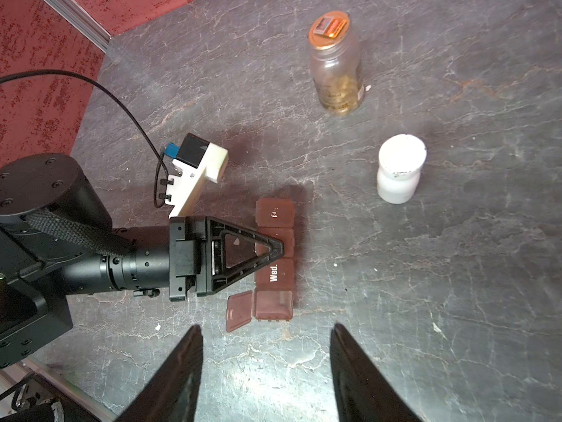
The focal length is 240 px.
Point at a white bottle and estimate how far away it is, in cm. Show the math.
Position in the image: (400, 171)
Endpoints: (378, 162), (420, 174)
Apparent span = sqrt((420 - 378)**2 + (174 - 162)**2) = 44 px
Actual span ~ 3.2 cm
Depth = focal length * actual span / apparent span = 240 * 3.2 / 44 = 17.5 cm
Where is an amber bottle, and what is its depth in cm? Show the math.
Position in the image: (335, 62)
Endpoints: (309, 64), (360, 60)
Apparent span = sqrt((360 - 309)**2 + (64 - 60)**2) = 51 px
Actual span ~ 4.9 cm
Depth = focal length * actual span / apparent span = 240 * 4.9 / 51 = 23.1 cm
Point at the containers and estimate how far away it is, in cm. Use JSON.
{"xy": [274, 278], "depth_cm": 23.7}
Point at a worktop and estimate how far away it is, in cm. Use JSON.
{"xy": [477, 273], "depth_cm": 20.1}
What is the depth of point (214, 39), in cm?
44.6
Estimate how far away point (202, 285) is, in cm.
20.6
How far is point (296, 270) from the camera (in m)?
0.267
